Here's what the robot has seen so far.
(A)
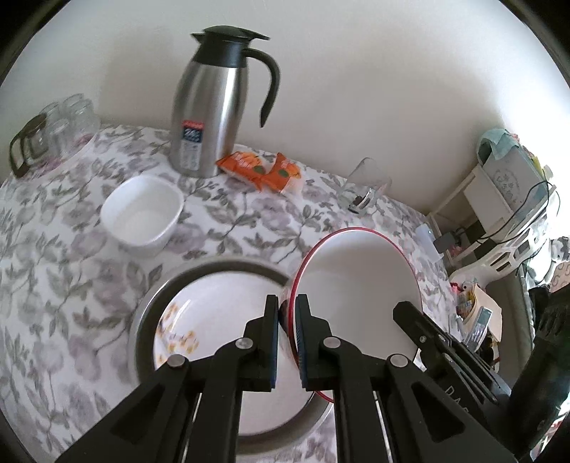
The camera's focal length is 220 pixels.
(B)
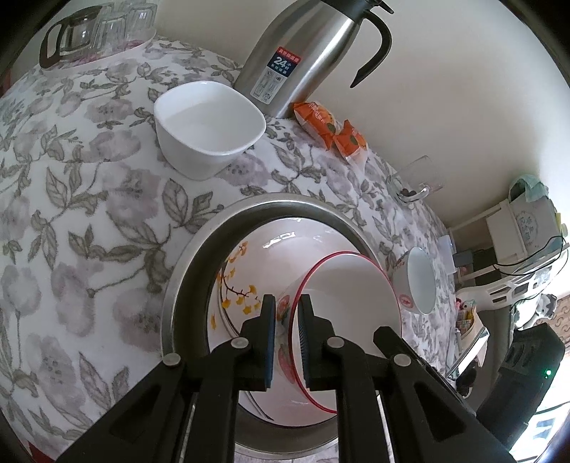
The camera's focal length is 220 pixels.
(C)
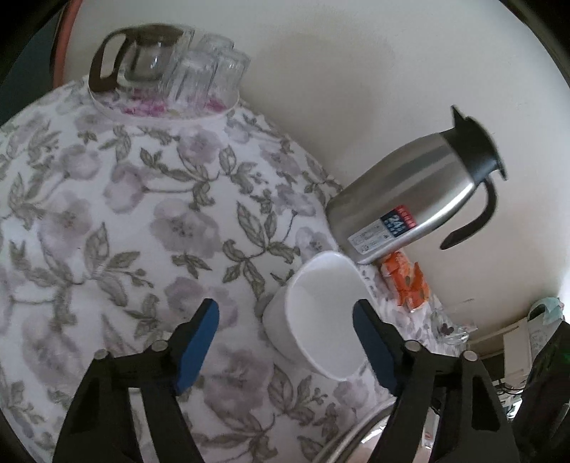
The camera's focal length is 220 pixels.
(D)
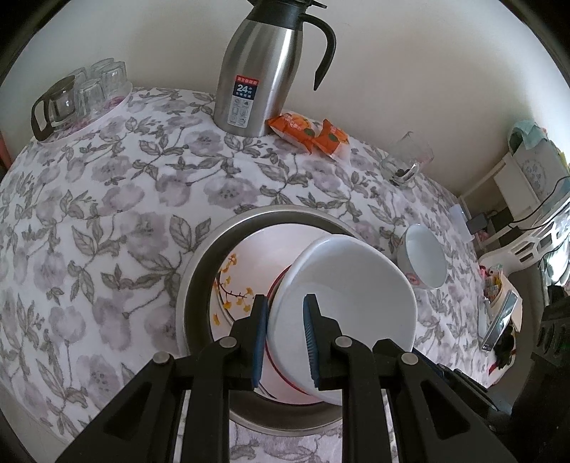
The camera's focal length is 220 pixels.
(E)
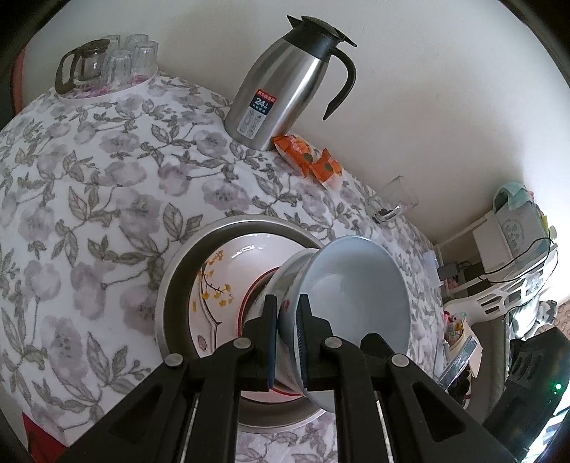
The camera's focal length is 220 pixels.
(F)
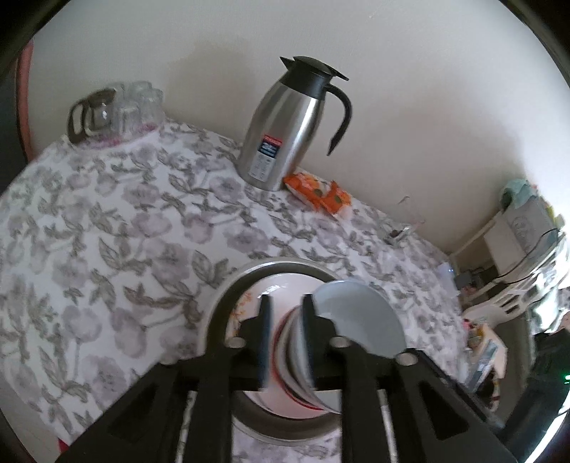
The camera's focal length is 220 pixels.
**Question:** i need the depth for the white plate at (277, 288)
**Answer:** About 0.266 metres.

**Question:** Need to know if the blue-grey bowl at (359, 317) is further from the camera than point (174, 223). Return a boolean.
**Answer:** False

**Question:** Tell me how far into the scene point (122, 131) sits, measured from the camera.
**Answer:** About 0.335 metres.

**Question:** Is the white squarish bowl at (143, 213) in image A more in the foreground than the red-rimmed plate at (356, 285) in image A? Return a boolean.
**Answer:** False

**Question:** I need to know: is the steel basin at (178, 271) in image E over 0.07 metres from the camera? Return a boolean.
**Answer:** True

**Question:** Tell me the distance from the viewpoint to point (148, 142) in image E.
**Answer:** About 0.276 metres.

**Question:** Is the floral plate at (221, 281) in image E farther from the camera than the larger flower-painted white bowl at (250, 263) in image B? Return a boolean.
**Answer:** True

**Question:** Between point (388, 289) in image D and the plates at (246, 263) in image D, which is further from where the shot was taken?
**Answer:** The plates at (246, 263) in image D.

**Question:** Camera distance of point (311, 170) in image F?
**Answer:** About 0.575 metres.

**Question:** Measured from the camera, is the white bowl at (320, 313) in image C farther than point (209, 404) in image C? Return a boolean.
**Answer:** True

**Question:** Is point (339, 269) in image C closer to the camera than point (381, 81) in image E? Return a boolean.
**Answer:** True

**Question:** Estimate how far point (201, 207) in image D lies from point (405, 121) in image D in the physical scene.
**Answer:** About 0.537 metres.

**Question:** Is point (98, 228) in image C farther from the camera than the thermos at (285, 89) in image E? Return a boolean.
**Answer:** False

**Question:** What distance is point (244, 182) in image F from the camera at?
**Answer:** About 0.430 metres.

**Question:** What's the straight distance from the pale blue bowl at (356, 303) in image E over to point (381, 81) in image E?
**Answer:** About 0.492 metres.

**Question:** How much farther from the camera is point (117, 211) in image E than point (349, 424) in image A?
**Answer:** 0.174 metres.

